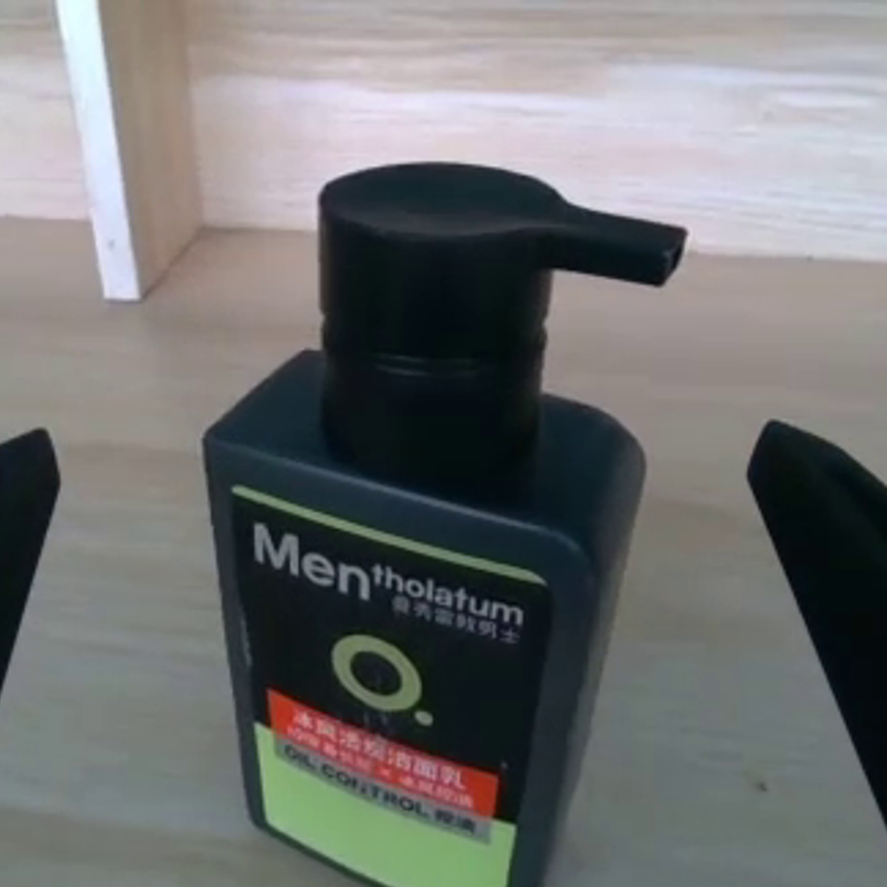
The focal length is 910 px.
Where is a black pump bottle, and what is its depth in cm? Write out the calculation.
Location: (422, 491)
Opposite edges: (210, 486), (619, 577)
Size in pixels = sqrt((619 - 210)**2 + (577 - 486)**2) = 419 px
Actual size ~ 5.9 cm
Distance from the camera = focal length * actual size / size in pixels = 910 * 5.9 / 419 = 12.8 cm
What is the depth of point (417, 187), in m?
0.115
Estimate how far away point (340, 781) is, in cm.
16.1
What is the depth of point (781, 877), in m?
0.179
